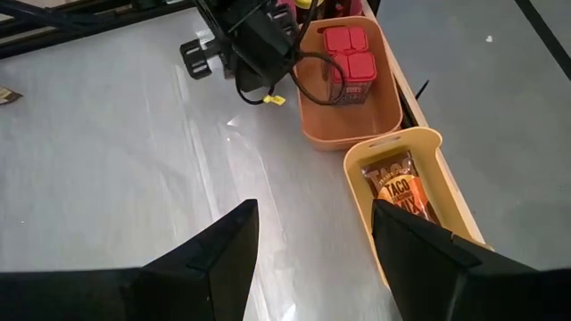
<question>How far is it, along the gripper's heading, from the fingertips to the yellow bin at [419, 139]? A rough figure will do.</question>
<answer>0.31 metres.</answer>
<question>Work out how far left or right the yellow bin at [419, 139] is from the claw. A rough figure will do.</question>
<answer>Right by 0.18 metres.</answer>
